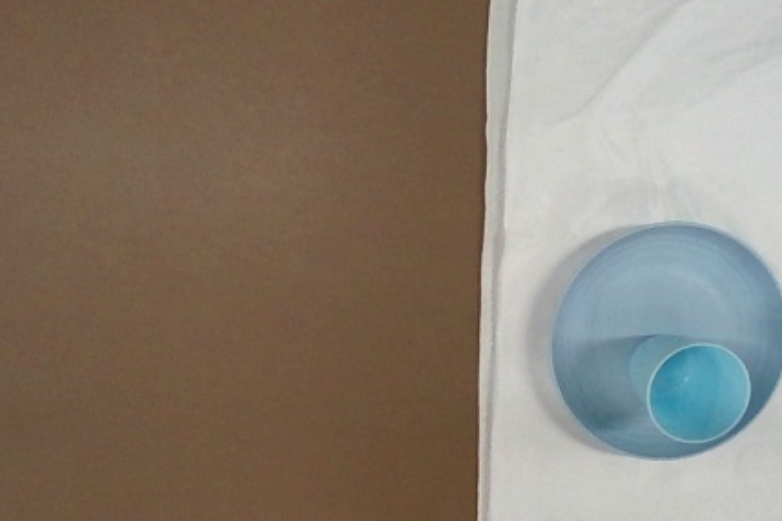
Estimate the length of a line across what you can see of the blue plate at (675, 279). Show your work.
Actual size ≈ 19.6 cm
Edge pixels: (585, 426), (755, 256)
Size in pixels = √((755 - 585)² + (426 - 256)²) = 240 px
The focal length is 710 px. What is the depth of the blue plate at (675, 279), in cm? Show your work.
Distance from the camera = focal length · actual size / size in pixels = 710 · 19.6 / 240 = 58.0 cm
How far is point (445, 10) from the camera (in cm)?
55.4
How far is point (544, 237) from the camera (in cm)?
58.3
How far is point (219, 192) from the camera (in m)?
0.579
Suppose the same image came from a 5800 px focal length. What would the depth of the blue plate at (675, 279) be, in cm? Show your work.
Distance from the camera = focal length · actual size / size in pixels = 5800 · 19.6 / 240 = 473.7 cm
